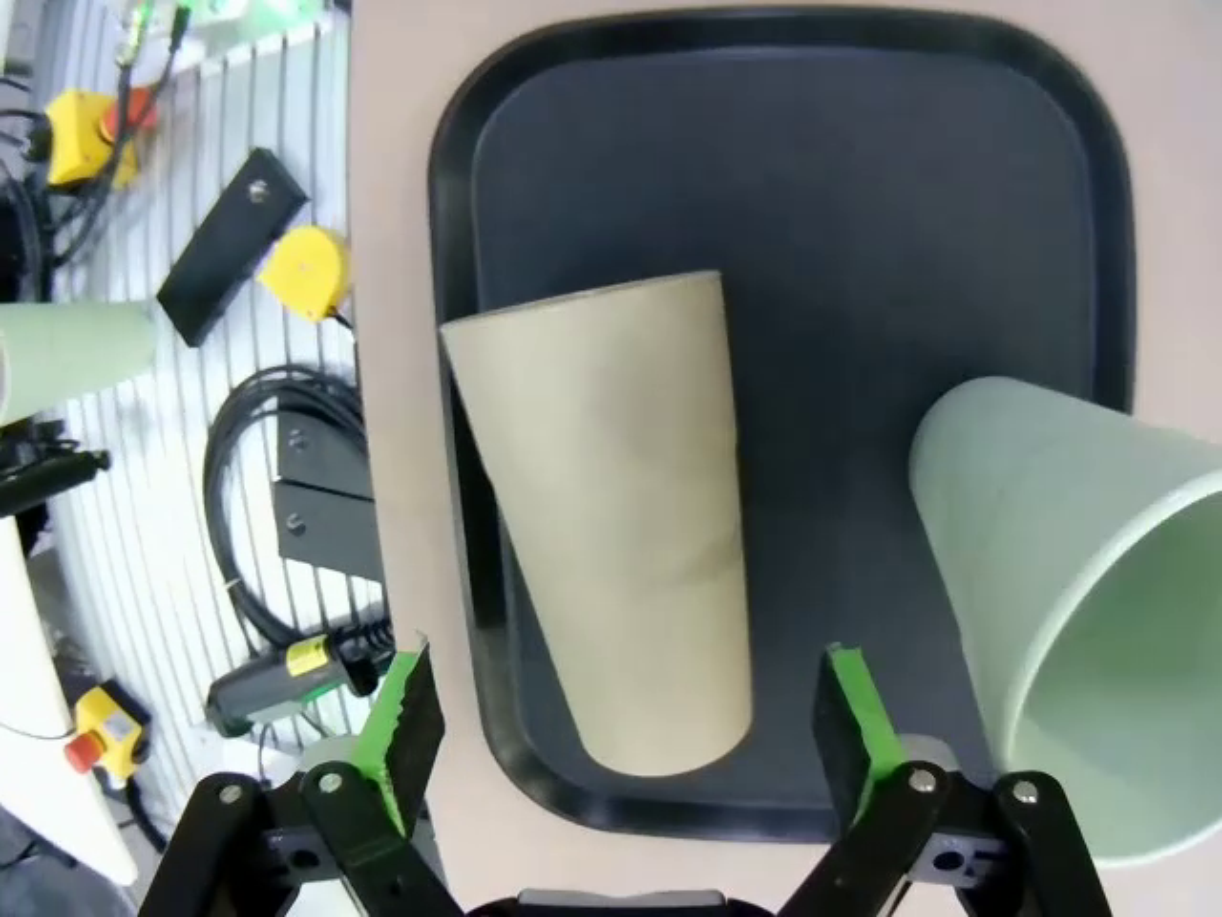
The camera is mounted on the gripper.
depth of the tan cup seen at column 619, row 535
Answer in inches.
approximately 7.4 inches
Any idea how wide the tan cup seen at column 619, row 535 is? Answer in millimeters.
approximately 69 millimeters
